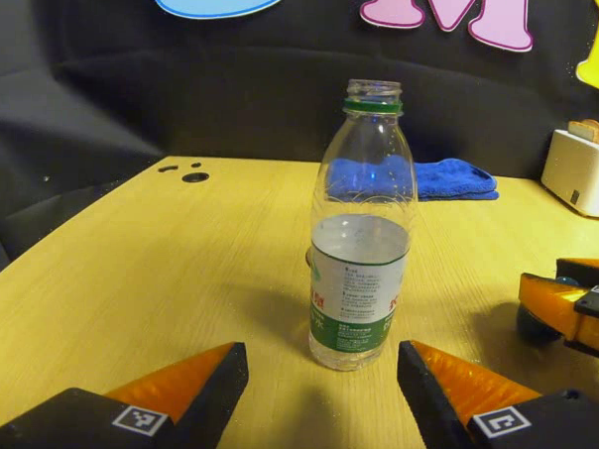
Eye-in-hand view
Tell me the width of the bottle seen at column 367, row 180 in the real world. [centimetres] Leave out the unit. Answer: 5.7
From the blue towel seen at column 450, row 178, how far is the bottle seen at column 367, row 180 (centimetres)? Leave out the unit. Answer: 46.1
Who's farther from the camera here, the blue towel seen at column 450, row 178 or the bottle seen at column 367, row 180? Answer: blue towel
